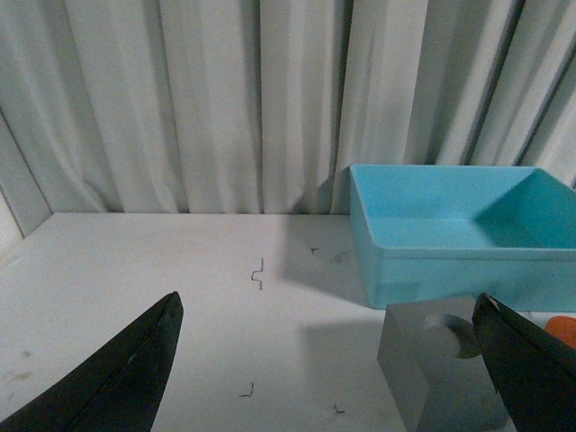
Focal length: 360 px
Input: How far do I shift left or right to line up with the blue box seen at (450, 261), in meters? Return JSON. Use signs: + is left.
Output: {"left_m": -0.174}
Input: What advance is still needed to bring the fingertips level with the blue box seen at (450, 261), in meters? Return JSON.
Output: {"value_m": 0.247}
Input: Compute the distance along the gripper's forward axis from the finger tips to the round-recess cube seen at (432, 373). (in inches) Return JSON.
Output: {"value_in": 4.2}
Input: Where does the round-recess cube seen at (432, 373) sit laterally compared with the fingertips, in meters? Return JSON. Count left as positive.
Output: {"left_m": -0.106}
